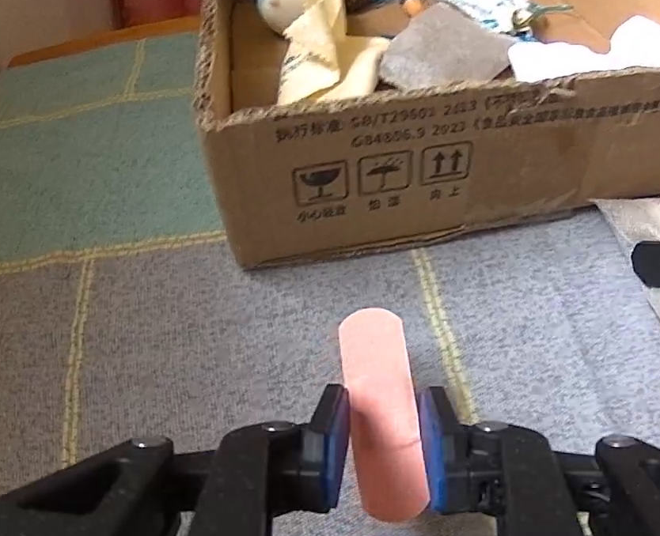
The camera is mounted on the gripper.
Could you estimate how far the cardboard box seen at <472, 171> is from the camera? Use cm. 22.4
Which of these two is further from the camera: the pink oval strip seen at <376, 398>, point <574, 247>? point <574, 247>
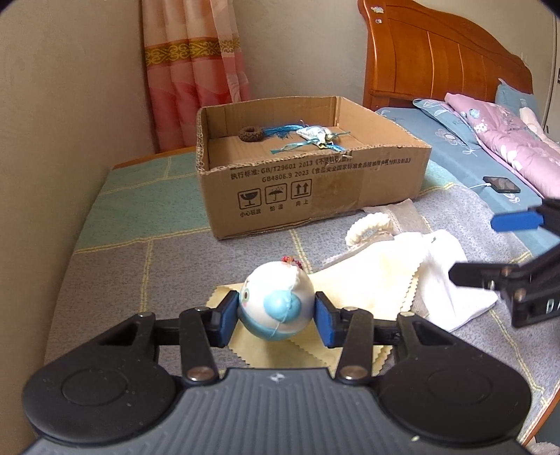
Could you estimate how far the blanket-covered bench seen at <116, 265> is from the camera? Use cm. 22.7
Which of these two is further from the camera: the yellow cloth seen at <350, 284>, the soft ball seen at <276, 304>? yellow cloth
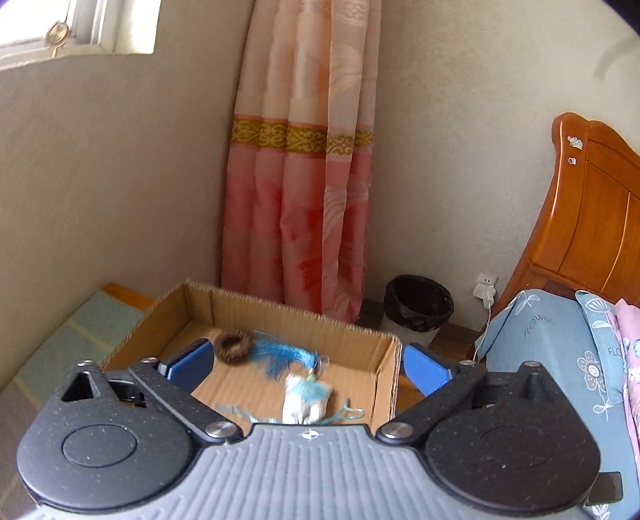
Could you estimate how far point <313, 59> is from the camera? Use cm. 50.1
Which of these two is further from the camera: point <139, 199>, point <278, 337>? point <139, 199>
